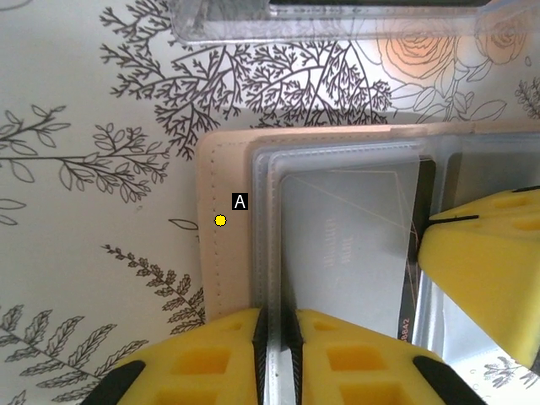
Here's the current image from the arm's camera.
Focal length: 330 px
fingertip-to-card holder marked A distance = 3.6 centimeters
